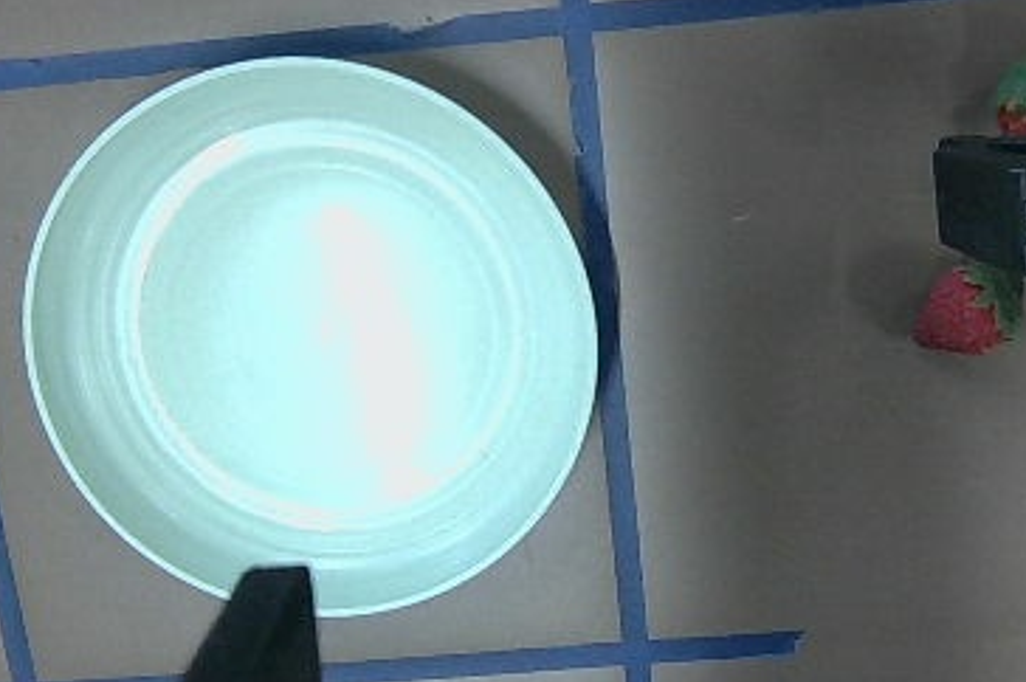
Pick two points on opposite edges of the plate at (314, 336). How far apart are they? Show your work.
Physical size ~ 19.5 cm
Edge pixels: (26, 281), (594, 385)
Apparent size = sqrt((594 - 26)**2 + (385 - 281)**2) = 577 px
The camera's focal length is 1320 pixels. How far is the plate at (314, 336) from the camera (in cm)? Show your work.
Distance = focal length * physical size / apparent size = 1320 * 19.5 / 577 = 44.6 cm
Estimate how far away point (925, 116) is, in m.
0.445
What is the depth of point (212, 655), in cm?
12.2
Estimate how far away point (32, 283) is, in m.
0.442
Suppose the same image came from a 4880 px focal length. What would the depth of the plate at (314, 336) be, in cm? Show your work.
Distance = focal length * physical size / apparent size = 4880 * 19.5 / 577 = 164.9 cm
